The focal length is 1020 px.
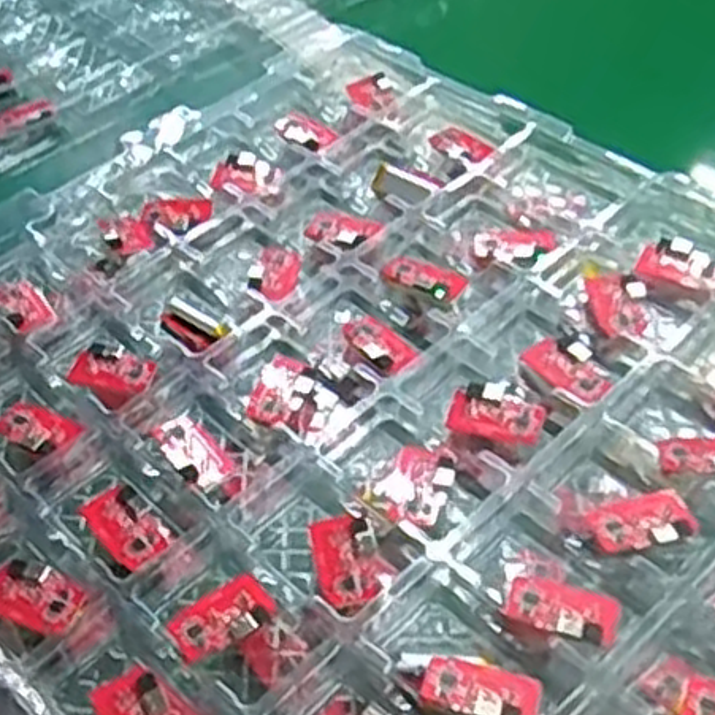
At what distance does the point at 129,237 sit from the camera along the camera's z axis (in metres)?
0.47

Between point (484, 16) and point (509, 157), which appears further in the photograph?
point (484, 16)

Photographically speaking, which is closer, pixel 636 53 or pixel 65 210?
pixel 65 210

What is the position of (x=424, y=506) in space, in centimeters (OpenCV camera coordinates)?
(2.4, 5.5, 38.0)

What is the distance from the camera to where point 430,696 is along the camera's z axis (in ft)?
1.08

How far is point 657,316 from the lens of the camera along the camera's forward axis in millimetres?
459

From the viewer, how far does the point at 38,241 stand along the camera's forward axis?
48.2cm

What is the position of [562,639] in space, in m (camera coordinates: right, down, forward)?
(0.067, 0.093, 0.343)

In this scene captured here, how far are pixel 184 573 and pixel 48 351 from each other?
13.4cm

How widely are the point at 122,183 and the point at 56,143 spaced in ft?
0.28

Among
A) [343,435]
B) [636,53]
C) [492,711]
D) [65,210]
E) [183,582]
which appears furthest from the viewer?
[636,53]

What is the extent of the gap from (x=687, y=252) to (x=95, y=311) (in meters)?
0.27

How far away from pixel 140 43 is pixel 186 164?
15.7 centimetres

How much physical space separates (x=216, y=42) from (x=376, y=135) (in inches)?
5.95

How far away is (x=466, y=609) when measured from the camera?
0.36 meters

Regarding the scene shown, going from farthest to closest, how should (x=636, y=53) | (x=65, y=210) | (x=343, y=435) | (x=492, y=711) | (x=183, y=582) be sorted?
(x=636, y=53), (x=65, y=210), (x=343, y=435), (x=183, y=582), (x=492, y=711)

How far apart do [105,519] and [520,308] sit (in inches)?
8.06

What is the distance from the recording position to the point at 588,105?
1439 millimetres

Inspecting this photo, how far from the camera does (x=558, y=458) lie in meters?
0.40

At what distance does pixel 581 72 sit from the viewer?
4.697 ft

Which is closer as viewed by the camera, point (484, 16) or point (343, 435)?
point (343, 435)

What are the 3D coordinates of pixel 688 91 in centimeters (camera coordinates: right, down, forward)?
(42.6, -34.4, 140.3)

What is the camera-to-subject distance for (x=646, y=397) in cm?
42.9
